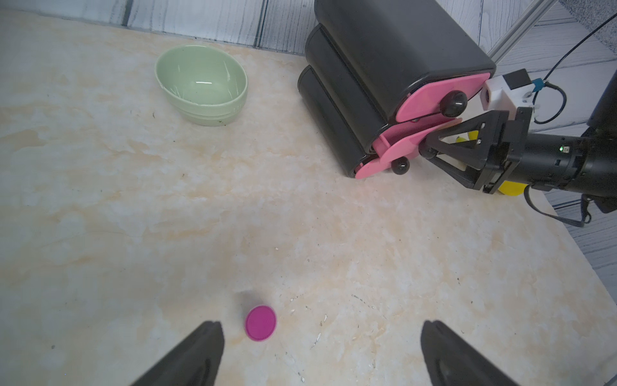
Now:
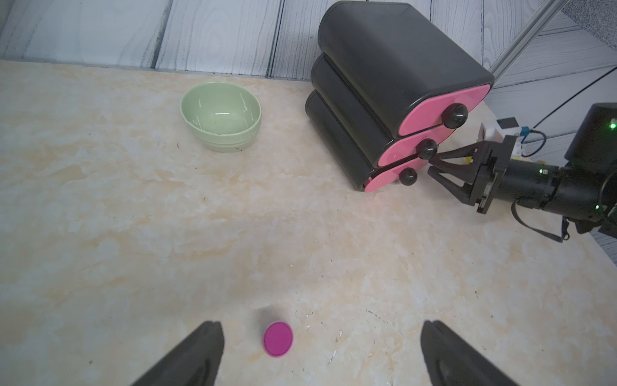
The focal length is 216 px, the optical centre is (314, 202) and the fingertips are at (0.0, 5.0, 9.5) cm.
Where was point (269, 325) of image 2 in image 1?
[251, 309]
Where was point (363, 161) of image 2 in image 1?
[355, 145]
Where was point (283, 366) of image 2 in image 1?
[265, 349]
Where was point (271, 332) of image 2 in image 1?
[253, 315]
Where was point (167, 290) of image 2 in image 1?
[141, 272]
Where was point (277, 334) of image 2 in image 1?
[260, 318]
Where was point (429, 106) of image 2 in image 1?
[428, 92]
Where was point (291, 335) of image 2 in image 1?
[274, 319]
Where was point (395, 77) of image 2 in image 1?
[394, 55]
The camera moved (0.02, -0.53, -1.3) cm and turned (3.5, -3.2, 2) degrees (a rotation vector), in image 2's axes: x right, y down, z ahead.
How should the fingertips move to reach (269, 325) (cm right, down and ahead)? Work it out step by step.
Match in image 1: (251, 309)
Lens distortion: small
Corrected for the turn = (251, 309) rotated by (-3.5, 3.2, -2) degrees = (266, 326)
Disparity in x = 266 - 269 = -3 px, too small to triangulate
Depth by eye: about 25.6 cm
Right of the camera: about -5.4 cm
Down from the camera: about 13.6 cm
From the fingertips = (right, down, depth) - fingertips = (-5.4, 13.6, 25.6) - (0.0, 5.0, 9.5) = (-5.4, 8.6, 16.1) cm
Is that point where the fingertips would close? no
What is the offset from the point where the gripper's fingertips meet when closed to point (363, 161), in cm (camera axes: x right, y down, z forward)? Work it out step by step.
Match in image 1: (355, 145)
Lens distortion: small
Corrected for the turn = (355, 145) rotated by (-3.5, 3.2, -2) degrees = (365, 157)
Disparity in y = 157 - 161 = -4 px, too small to triangulate
Depth by eye: about 32.9 cm
Right of the camera: about 7.5 cm
Down from the camera: about -5.8 cm
From the fingertips = (right, down, depth) - fingertips = (7.5, -5.8, 32.9) - (0.0, 5.0, 9.5) = (7.5, -10.8, 23.4) cm
Is that point where the fingertips would close? no
